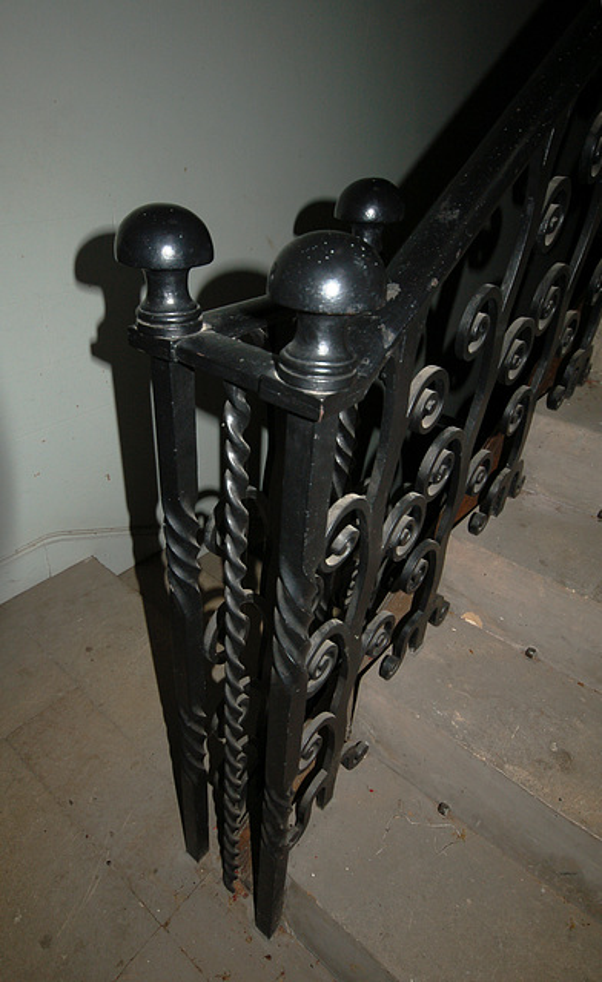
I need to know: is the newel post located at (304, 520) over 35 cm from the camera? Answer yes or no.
yes
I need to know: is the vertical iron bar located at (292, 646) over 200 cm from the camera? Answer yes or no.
no
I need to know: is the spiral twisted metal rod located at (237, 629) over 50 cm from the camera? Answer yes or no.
yes
